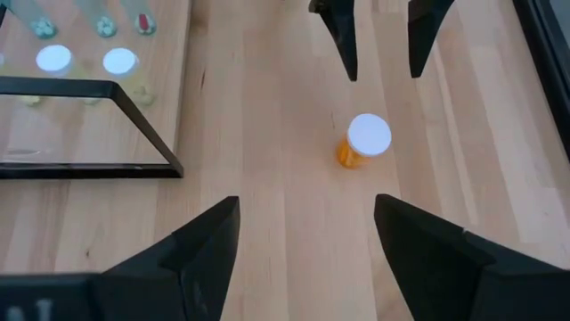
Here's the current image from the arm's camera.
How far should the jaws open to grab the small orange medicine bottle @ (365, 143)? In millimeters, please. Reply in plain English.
The estimated width of the small orange medicine bottle @ (365, 143) is 40 millimetres.
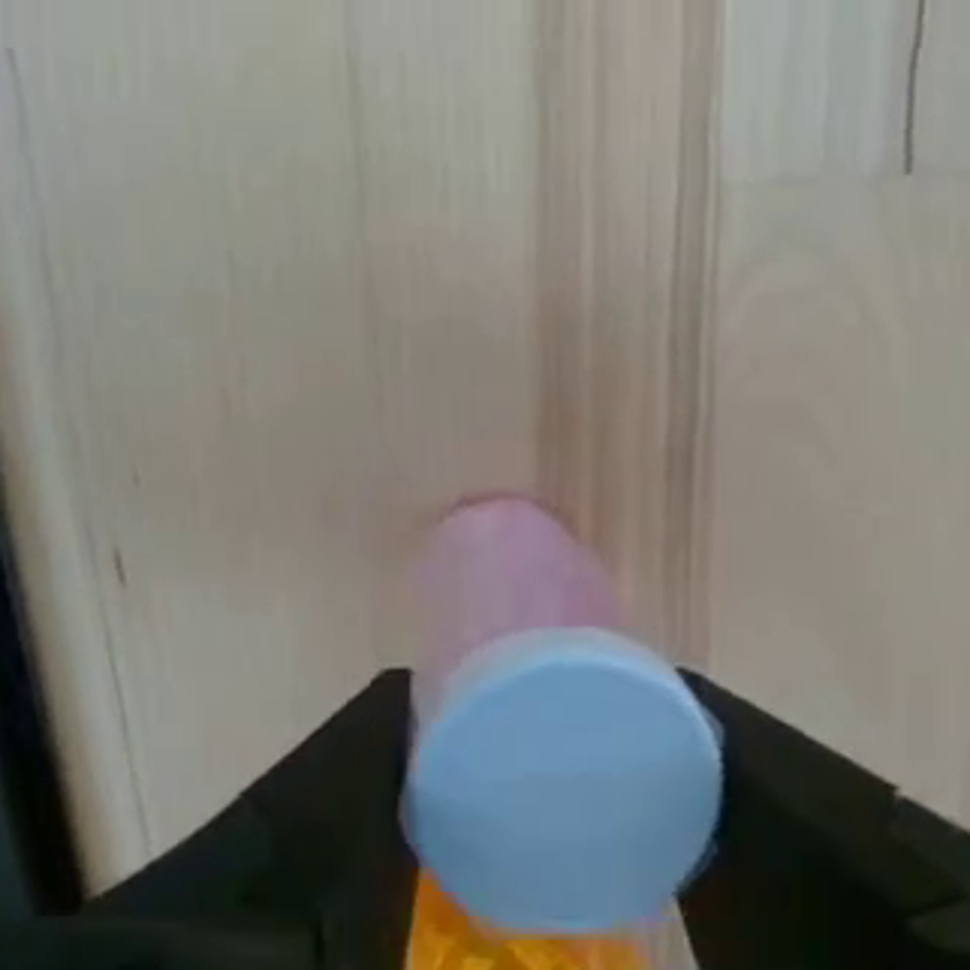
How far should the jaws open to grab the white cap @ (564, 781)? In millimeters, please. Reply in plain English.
The estimated width of the white cap @ (564, 781) is 26 millimetres.
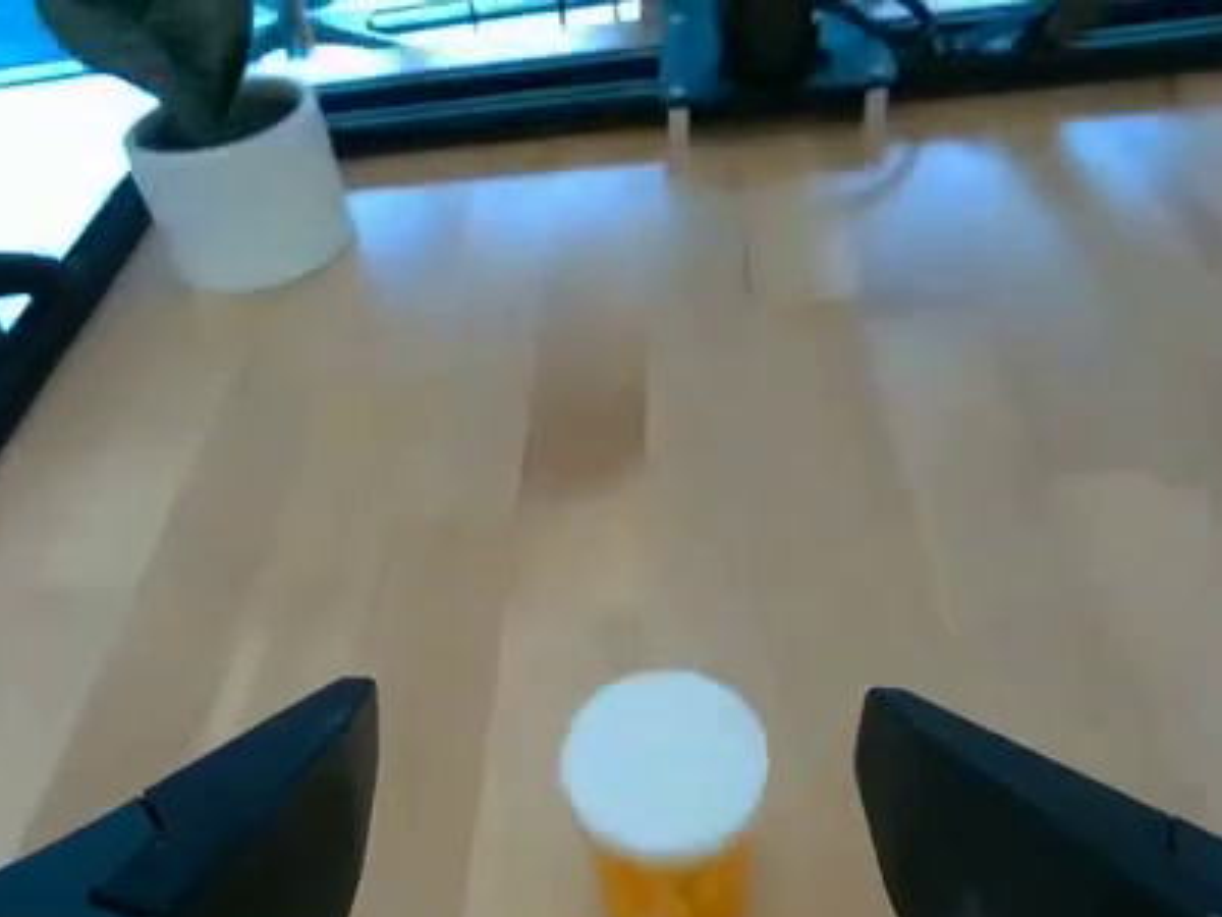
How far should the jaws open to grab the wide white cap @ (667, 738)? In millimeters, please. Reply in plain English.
The estimated width of the wide white cap @ (667, 738) is 45 millimetres.
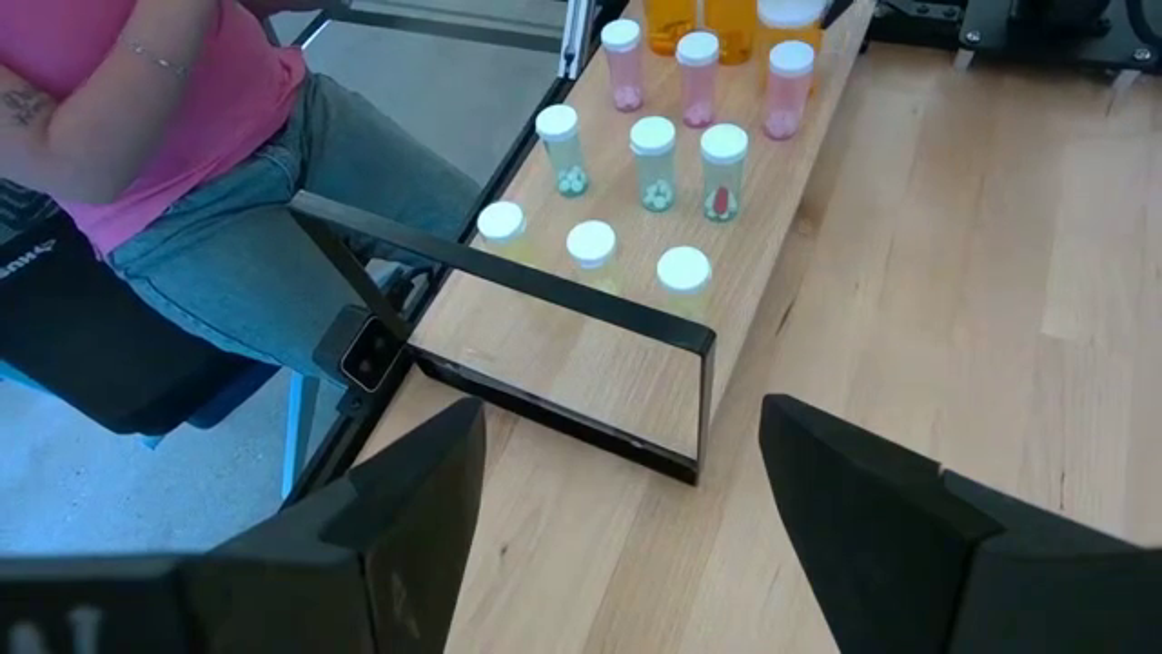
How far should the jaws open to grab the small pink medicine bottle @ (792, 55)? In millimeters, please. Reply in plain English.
The estimated width of the small pink medicine bottle @ (792, 55) is 27 millimetres.
